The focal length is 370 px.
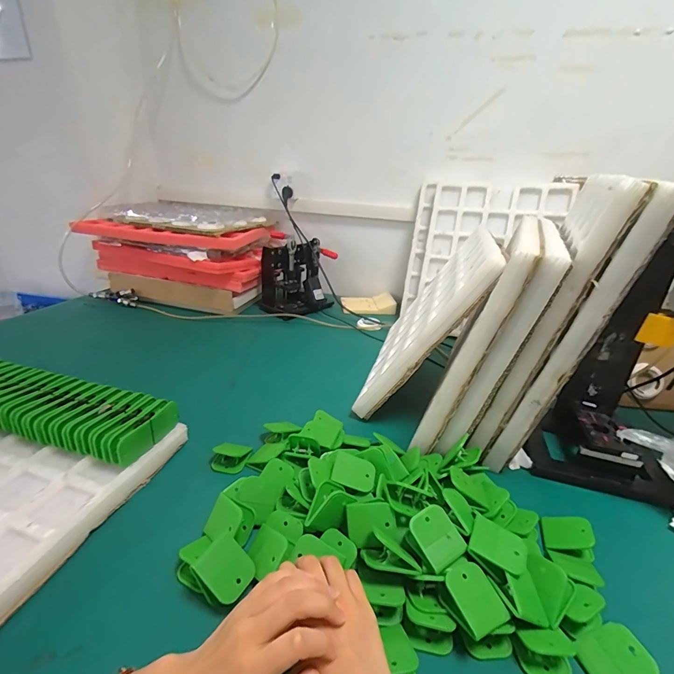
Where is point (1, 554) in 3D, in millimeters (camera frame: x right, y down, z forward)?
(-349, 226, 384)

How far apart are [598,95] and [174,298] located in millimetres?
1242

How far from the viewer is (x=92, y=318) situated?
3.272 ft

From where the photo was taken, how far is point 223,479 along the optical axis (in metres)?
0.541

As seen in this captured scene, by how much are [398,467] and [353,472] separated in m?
0.078

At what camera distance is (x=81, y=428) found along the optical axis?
0.501 meters

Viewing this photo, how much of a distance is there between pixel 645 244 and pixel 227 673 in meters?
0.543

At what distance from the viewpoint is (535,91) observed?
95.5 centimetres

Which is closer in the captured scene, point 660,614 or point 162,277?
point 660,614

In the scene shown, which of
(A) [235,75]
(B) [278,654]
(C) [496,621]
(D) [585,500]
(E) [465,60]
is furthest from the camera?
(A) [235,75]

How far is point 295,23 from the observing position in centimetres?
104.6

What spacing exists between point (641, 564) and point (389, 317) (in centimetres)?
78.6

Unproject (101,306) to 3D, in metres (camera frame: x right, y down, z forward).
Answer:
(-0.670, -0.086, 1.052)

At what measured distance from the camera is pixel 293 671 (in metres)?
0.280

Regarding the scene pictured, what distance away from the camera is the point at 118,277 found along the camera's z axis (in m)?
1.111

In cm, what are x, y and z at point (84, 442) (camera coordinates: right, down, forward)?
(-33.8, 14.1, 49.4)

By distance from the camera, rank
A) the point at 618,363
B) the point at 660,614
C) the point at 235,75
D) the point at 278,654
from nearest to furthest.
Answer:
the point at 278,654 < the point at 660,614 < the point at 618,363 < the point at 235,75

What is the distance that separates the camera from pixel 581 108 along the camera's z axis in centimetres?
94.8

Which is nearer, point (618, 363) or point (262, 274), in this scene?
point (618, 363)

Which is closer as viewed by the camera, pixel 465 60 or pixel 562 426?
pixel 562 426

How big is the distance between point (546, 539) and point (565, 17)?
112.9 centimetres

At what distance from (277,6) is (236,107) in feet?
0.929

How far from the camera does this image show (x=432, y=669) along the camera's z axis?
33.9 cm
